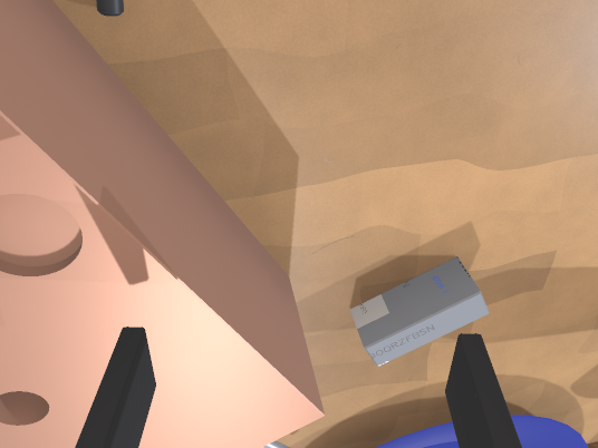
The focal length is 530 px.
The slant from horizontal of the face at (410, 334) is 1°.
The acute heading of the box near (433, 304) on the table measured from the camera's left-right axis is 26°.
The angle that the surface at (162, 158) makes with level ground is 90°.
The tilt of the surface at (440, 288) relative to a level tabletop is 90°.
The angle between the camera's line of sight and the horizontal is 50°.
